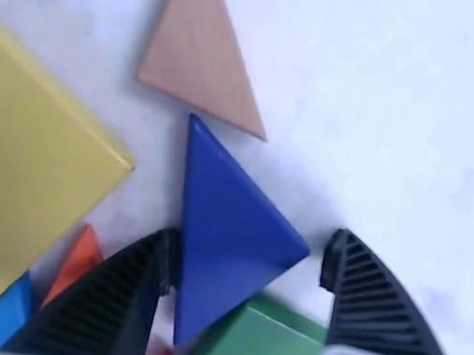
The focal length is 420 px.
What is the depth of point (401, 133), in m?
0.10
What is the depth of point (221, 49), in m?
0.09
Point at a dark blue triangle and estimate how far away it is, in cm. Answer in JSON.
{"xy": [229, 227], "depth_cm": 10.6}
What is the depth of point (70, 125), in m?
0.10
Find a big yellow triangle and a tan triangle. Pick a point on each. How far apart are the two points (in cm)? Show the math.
Big yellow triangle: at (0, 151), depth: about 9.7 cm
Tan triangle: at (201, 53), depth: about 9.1 cm
Gap in the image plane: about 5.1 cm
Depth gap = 9.7 - 9.1 = 0.6 cm
Straight-line distance = sqrt(gap in the image plane^2 + depth gap^2) = sqrt(5.1^2 + 0.6^2) = 5.1 cm
